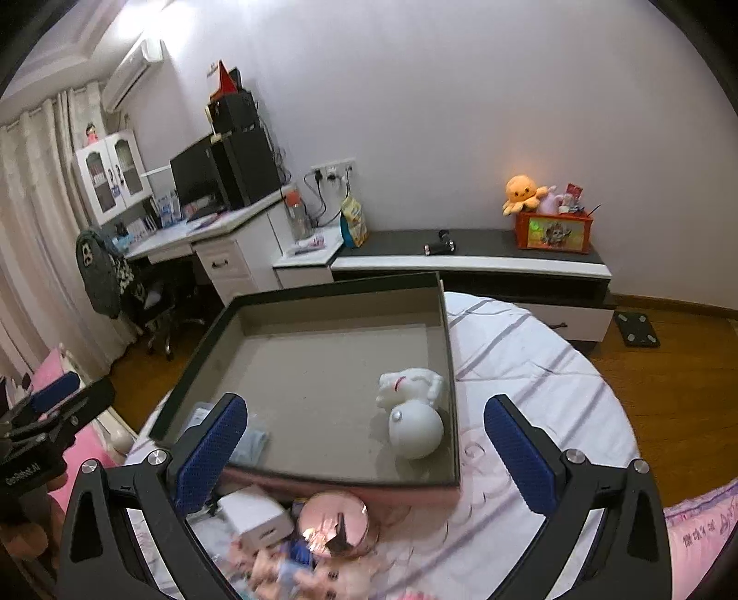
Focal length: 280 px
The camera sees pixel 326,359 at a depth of 31 cm.
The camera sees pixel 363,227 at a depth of 132 cm.
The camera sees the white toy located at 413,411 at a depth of 19 cm.
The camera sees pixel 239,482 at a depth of 20 cm.
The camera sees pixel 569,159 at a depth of 83 cm.
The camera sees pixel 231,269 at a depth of 115 cm.
